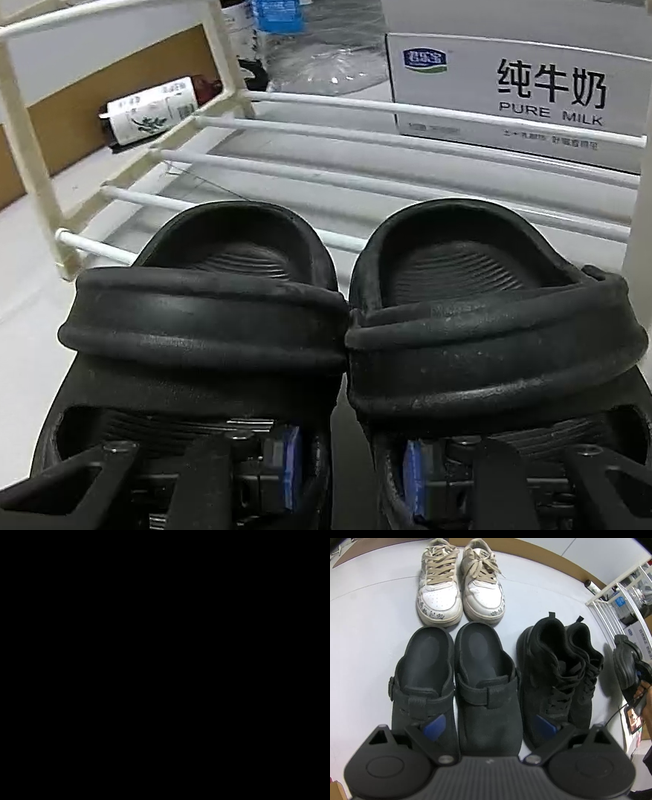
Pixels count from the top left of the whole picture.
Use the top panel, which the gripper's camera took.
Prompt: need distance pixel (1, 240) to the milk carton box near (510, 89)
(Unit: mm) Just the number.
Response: 512

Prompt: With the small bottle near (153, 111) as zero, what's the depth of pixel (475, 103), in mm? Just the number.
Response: -147

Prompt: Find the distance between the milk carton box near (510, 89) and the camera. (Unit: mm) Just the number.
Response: 424

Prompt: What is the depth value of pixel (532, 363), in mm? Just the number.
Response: 99

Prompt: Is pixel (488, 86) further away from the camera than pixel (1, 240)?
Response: No.

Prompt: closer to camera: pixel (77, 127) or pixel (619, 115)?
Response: pixel (619, 115)

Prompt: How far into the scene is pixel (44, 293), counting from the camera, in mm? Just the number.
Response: 418

